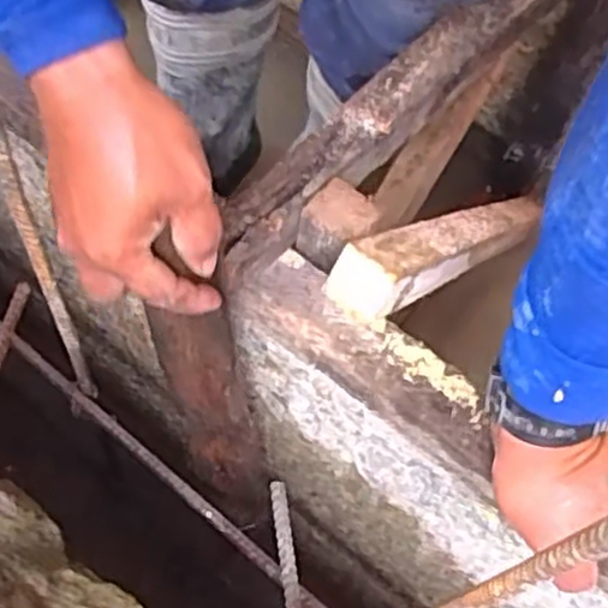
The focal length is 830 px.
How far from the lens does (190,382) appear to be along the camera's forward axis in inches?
22.44

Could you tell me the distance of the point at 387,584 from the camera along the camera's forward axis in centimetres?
74.9

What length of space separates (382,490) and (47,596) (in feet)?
0.900

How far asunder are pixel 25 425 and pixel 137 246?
0.507m

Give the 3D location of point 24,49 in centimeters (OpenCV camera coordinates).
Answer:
(-13.7, -12.3, 41.1)

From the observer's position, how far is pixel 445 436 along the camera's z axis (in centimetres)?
52.3

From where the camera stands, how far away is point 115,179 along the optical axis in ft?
1.396

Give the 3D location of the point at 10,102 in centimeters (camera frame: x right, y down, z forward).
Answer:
(-23.0, -15.5, 65.3)

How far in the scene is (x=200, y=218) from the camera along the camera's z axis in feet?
1.473

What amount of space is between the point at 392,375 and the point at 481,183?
0.690 m

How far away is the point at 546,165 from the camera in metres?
1.073

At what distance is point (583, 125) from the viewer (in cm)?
39.2

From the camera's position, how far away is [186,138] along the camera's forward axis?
0.431m

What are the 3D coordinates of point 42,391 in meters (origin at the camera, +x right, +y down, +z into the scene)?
(-0.285, 0.095, 0.886)

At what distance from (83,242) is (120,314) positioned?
346mm

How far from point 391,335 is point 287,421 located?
0.157 meters

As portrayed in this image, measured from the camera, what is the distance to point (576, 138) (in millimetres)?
396

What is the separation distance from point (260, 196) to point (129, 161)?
14.6 centimetres
